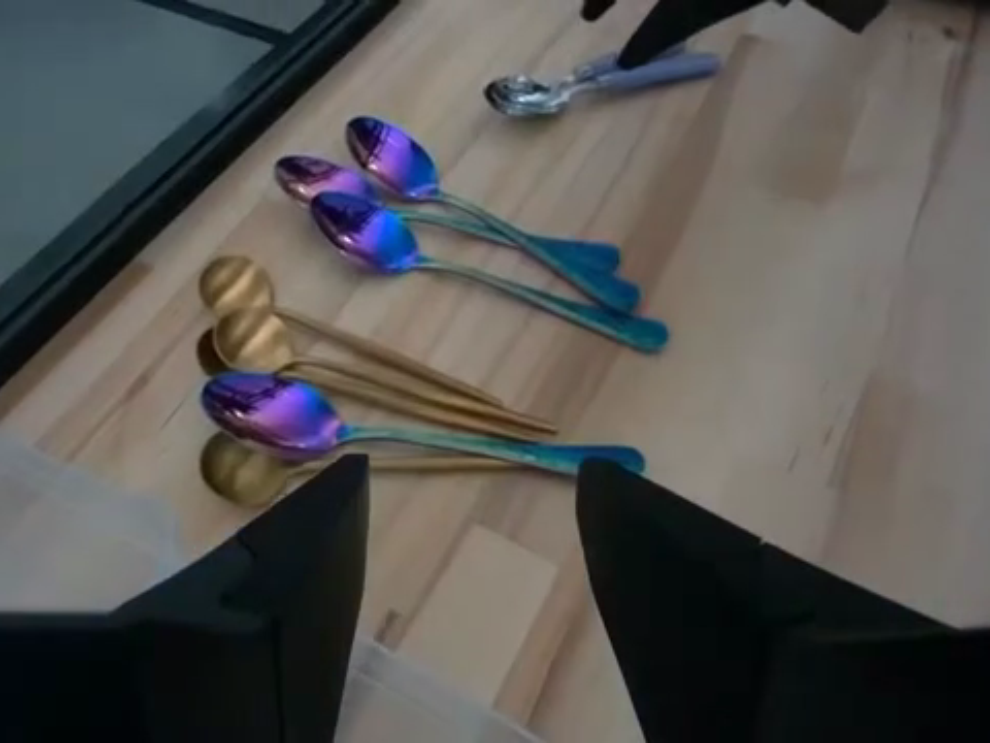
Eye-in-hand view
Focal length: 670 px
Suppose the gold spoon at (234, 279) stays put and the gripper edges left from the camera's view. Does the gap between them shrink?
Yes.
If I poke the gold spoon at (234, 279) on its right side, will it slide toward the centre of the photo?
No.
